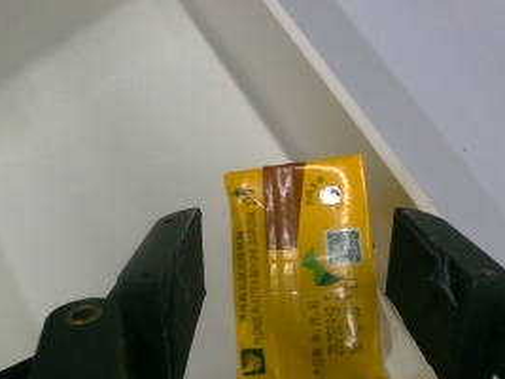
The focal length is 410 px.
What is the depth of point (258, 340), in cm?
10.9
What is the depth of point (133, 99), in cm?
24.8
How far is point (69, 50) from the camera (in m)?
0.258
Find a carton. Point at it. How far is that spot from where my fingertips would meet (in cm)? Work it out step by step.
Where the fingertips would meet: at (306, 251), depth ≈ 11.2 cm
Carton: at (309, 285), depth ≈ 10.9 cm
Forward = object depth − fingertip depth = 10.9 − 11.2 = -0.3 cm
Right of the fingertips ≈ 0.1 cm
Down from the fingertips ≈ 0.9 cm
Total distance = √(forward² + right² + down²) = √((-0.3)² + 0.1² + 0.9²) = 1.0 cm
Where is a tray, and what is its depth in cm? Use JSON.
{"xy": [65, 190], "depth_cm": 24.4}
